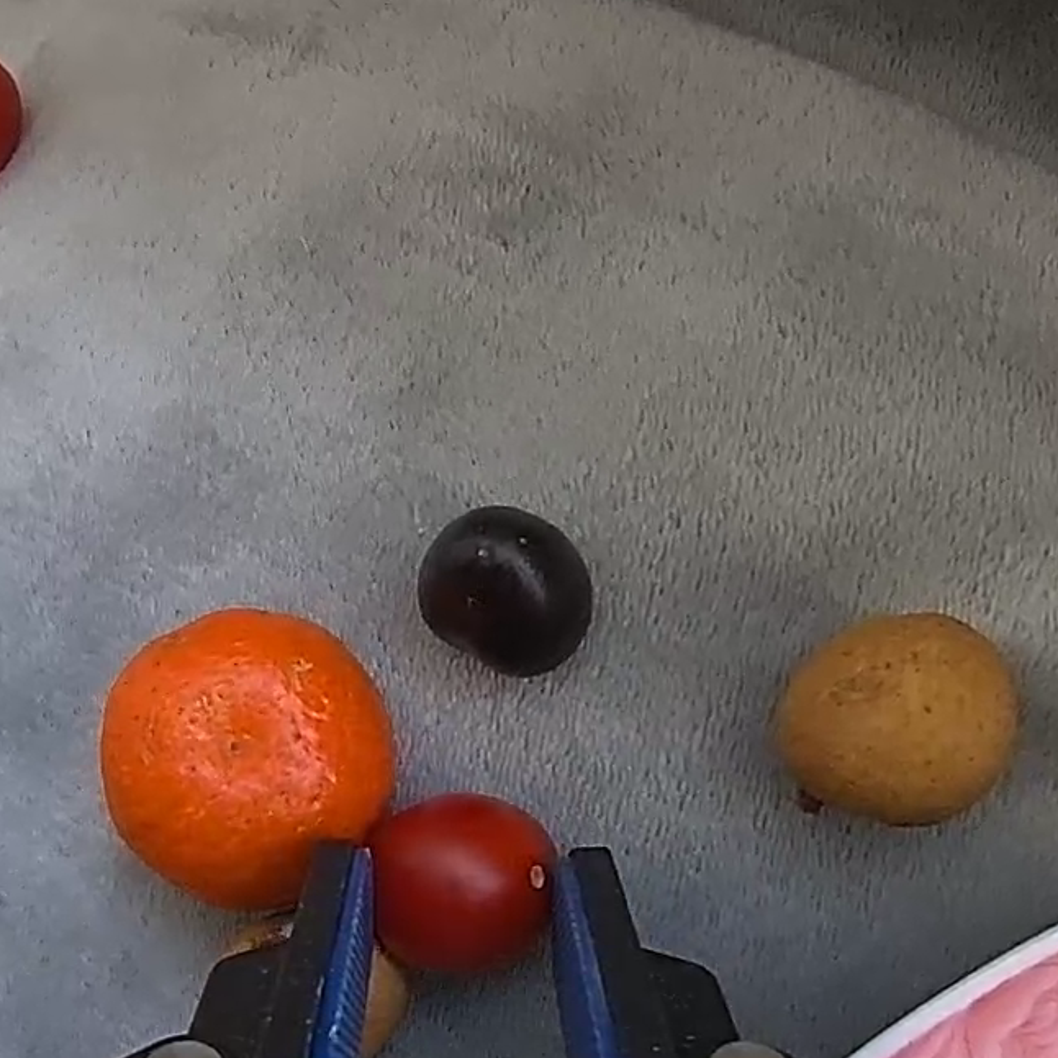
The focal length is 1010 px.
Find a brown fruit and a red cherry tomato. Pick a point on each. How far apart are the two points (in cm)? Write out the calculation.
Brown fruit: pixel (895, 719), depth ≈ 10.3 cm
Red cherry tomato: pixel (457, 868), depth ≈ 12.2 cm
Offset across the image ≈ 5.2 cm
Depth offset = 12.2 − 10.3 = 1.9 cm
Distance = √(offset across the image² + depth offset²) = √(5.2² + 1.9²) = 5.5 cm
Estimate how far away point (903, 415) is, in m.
0.128
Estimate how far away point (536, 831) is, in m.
0.127
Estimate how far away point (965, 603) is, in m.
0.123
